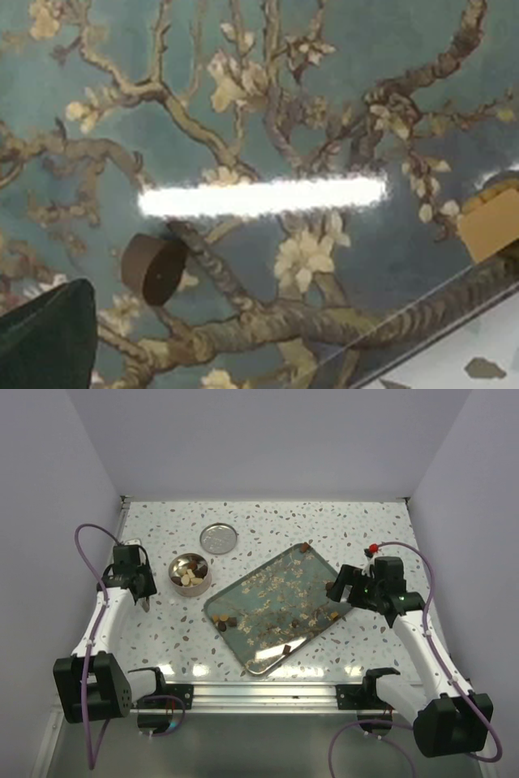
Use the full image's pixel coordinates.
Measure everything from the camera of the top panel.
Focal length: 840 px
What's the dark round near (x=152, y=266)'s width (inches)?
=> Just about 0.9 inches.
